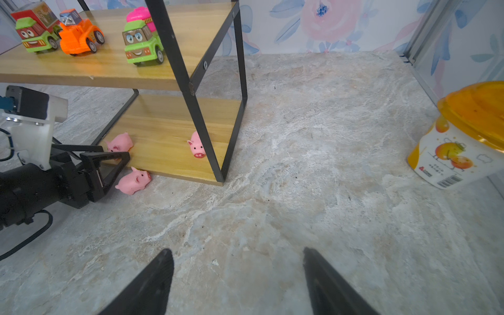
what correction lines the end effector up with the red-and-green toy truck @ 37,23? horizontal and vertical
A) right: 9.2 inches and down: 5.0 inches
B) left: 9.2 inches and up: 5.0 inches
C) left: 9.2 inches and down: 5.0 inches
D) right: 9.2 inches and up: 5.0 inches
B
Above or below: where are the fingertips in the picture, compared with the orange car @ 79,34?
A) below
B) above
A
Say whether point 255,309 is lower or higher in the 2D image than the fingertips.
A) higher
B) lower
B
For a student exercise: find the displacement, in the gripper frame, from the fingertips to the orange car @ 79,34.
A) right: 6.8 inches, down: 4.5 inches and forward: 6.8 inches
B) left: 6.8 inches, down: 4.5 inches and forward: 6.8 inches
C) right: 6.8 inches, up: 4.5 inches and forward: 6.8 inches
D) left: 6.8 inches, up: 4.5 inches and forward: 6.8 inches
D
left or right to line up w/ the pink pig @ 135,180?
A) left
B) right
A
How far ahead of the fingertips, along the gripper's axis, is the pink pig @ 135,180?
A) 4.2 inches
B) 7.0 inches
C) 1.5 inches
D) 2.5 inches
B
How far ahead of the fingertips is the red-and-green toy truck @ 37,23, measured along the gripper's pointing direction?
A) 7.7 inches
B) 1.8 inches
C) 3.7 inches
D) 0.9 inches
A
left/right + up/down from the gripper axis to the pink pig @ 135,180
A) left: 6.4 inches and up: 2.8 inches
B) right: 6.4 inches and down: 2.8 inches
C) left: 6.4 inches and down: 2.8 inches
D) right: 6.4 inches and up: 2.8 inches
C
